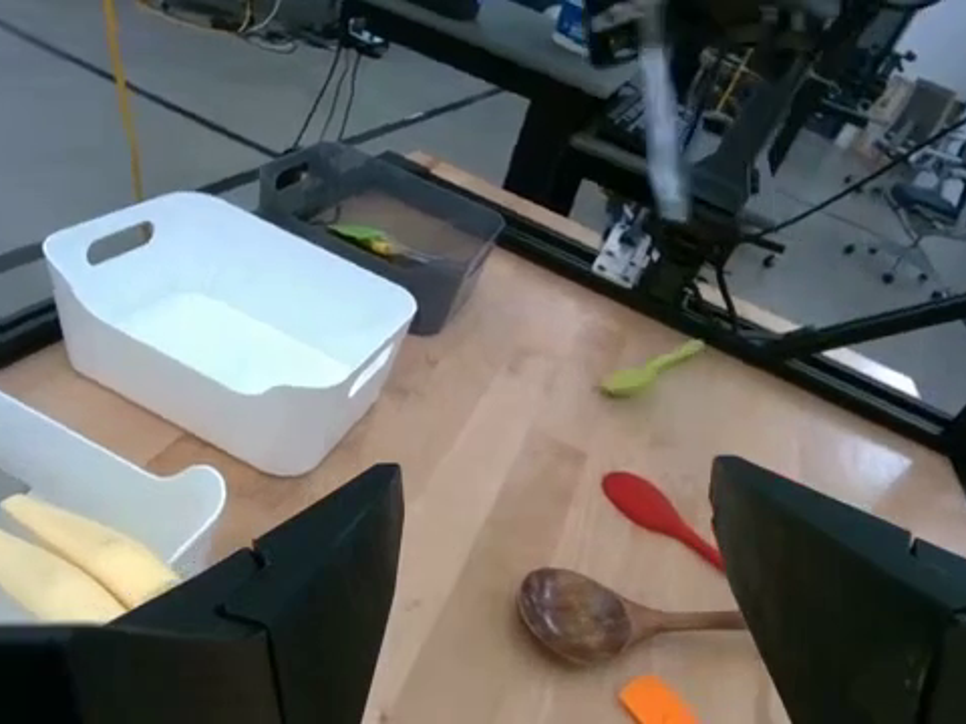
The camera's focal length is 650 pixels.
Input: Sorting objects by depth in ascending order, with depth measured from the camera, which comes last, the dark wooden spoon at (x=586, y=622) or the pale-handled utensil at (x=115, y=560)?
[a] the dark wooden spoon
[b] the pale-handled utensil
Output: a
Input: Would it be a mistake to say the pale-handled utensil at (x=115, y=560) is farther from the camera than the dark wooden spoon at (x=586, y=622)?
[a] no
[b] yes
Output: b
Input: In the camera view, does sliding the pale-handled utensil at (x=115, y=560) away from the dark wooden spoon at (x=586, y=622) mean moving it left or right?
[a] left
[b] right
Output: a
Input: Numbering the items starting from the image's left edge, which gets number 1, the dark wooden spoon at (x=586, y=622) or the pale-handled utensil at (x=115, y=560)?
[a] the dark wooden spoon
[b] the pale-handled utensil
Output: b
